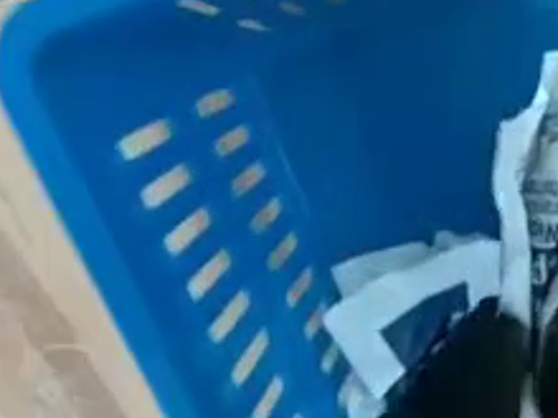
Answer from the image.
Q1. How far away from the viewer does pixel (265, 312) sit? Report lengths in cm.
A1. I'd say 13.2 cm.

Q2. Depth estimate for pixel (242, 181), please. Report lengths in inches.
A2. Close to 5.4 in.

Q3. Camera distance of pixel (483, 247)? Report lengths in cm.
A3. Close to 13.8 cm.

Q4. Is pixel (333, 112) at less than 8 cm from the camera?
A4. no

